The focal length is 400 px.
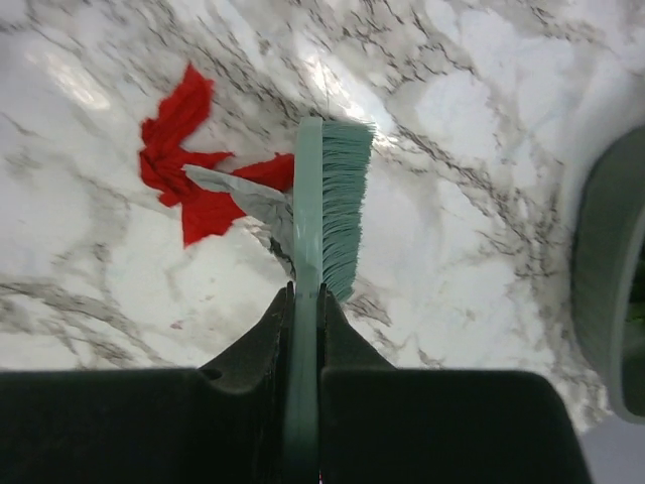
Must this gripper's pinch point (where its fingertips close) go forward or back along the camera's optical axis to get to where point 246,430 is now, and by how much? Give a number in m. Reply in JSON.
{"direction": "back", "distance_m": 0.099}

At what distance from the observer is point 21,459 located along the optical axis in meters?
0.029

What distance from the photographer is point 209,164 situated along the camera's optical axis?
22.2cm

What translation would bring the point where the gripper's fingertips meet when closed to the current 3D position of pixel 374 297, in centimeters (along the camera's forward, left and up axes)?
(13.9, -4.2, -1.9)

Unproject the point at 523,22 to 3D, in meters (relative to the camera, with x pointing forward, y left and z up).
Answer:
(0.220, -0.111, 0.124)

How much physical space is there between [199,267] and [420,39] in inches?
7.34

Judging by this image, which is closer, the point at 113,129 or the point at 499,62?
the point at 113,129

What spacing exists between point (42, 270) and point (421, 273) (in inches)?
9.61

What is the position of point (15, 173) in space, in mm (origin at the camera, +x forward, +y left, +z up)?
(207, 164, 37)

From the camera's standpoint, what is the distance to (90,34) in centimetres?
18.5

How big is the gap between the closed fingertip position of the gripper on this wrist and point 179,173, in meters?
0.119

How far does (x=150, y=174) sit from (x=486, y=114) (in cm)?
20.1

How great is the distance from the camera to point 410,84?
0.734 ft

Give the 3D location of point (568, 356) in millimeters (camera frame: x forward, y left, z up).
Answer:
(362, -225, -104)

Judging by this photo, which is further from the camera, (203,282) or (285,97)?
(203,282)

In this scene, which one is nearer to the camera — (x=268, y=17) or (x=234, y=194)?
(x=268, y=17)

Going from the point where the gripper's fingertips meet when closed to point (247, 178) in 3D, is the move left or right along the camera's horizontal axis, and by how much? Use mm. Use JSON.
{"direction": "left", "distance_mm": 38}

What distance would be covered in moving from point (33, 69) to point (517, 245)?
31.2 cm

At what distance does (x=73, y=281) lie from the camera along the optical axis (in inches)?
9.45

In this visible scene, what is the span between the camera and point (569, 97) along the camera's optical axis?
245 millimetres

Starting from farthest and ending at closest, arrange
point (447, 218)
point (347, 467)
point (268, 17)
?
point (447, 218), point (268, 17), point (347, 467)

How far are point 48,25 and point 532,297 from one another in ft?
1.172

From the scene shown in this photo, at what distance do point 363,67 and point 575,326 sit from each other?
0.277 m

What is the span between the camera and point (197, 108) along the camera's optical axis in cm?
20.8

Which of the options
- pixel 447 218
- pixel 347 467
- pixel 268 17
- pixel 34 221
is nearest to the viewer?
pixel 347 467

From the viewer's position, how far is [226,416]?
0.045 meters

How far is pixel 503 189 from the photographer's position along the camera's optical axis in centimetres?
26.7
